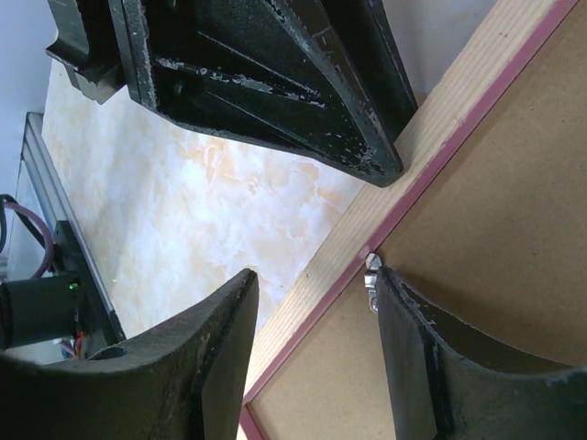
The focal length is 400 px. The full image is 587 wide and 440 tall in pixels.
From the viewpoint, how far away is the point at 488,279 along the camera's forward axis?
0.122 meters

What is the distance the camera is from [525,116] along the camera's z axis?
0.112 metres

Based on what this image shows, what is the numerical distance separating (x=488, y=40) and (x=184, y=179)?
21.4 cm

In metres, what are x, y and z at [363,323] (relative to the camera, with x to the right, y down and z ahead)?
(0.029, 0.042, 0.160)

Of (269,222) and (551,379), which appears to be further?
(269,222)

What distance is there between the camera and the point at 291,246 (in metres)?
0.203

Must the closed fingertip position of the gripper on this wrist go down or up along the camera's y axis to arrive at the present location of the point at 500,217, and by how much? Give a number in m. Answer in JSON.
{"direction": "up", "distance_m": 0.022}

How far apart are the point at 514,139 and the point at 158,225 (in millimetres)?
261

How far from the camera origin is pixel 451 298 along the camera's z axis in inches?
5.17

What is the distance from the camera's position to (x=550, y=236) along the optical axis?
10.9 cm

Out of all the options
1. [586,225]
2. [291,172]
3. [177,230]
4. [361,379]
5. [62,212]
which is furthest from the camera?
[62,212]

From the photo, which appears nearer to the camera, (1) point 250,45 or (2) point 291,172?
(1) point 250,45

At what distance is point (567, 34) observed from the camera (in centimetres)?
10.3

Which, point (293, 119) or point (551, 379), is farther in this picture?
point (293, 119)

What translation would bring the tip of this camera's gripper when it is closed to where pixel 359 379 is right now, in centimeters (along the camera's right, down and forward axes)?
(1.8, 4.5, 1.4)

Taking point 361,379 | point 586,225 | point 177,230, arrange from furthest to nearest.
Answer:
point 177,230 > point 361,379 > point 586,225

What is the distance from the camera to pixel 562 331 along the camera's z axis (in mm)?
107

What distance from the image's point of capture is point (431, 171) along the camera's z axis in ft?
0.429

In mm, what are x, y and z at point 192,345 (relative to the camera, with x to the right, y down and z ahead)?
(-20, 25, 81)

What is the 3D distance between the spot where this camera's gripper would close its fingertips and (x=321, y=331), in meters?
0.041

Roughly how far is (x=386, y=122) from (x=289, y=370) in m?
0.126

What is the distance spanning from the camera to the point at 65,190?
1.570 ft

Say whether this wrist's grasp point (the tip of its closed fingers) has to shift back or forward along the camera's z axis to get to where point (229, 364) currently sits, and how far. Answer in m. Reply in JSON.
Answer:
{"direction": "back", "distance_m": 0.045}

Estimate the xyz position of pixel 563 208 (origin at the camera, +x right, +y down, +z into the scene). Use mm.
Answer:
(77, -3, 106)

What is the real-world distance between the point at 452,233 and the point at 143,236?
10.42 inches

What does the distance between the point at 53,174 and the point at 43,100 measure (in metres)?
0.141

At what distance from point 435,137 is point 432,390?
0.081m
